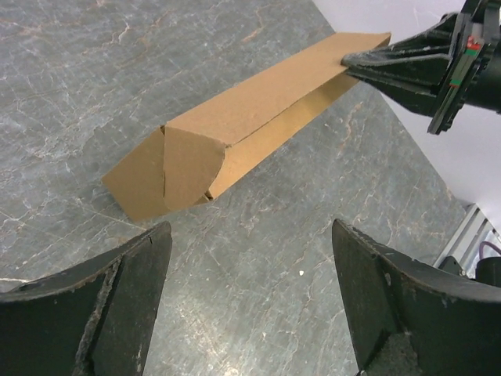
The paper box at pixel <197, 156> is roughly 5.9 centimetres across.
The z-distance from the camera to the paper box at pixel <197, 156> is 19.3 centimetres.
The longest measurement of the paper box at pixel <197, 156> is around 32.4 centimetres.
